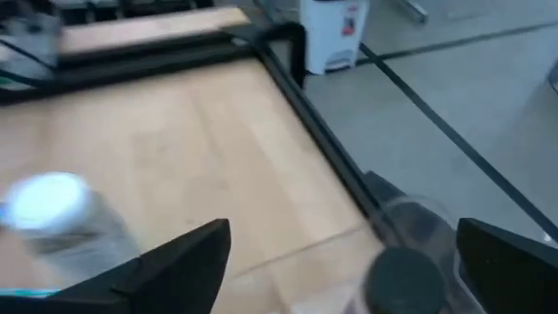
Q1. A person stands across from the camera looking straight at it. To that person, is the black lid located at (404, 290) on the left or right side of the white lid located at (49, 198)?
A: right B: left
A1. B

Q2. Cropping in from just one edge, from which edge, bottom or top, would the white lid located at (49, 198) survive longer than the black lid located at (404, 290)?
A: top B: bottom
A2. B

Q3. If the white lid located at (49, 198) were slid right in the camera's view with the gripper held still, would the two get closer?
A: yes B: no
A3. A

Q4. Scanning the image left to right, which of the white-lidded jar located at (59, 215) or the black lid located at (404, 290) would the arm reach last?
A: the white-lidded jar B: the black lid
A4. B

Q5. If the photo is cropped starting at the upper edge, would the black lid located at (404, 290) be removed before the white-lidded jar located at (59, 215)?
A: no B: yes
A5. A

